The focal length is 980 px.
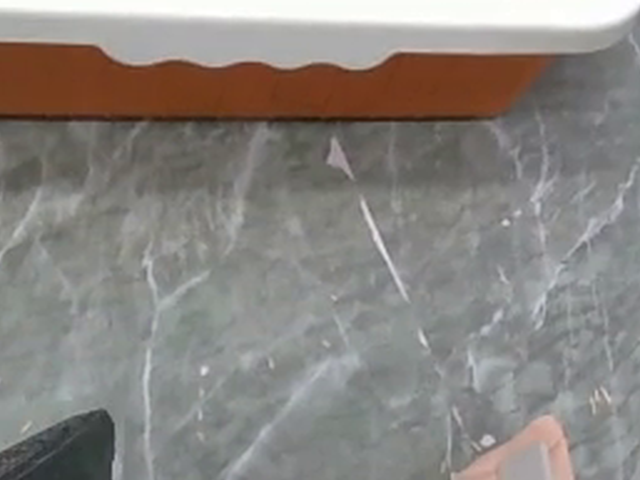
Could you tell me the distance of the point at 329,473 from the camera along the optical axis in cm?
40.5

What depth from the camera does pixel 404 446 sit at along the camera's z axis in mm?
417

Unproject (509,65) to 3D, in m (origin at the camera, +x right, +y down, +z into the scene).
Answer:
(0.092, -0.084, 0.474)

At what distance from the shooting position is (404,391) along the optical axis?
0.431 meters

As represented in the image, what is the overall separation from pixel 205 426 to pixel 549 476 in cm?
15.8

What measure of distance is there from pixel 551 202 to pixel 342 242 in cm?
11.8

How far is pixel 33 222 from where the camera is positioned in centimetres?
44.6

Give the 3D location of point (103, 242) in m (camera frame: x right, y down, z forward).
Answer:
(-0.095, 0.002, 0.447)

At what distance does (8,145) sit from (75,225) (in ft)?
0.170

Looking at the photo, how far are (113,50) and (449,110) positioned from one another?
0.193m

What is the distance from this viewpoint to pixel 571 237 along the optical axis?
496 mm

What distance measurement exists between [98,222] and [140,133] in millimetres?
55

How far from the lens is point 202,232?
45.9 centimetres

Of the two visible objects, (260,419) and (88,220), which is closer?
(260,419)

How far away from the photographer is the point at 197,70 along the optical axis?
447 millimetres

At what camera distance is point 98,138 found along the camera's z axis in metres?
0.477

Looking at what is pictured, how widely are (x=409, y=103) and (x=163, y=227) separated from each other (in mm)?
139

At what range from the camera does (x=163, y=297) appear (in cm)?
43.7

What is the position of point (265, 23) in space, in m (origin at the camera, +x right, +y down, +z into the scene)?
(-0.020, -0.082, 0.386)

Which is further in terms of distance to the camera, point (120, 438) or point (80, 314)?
point (80, 314)
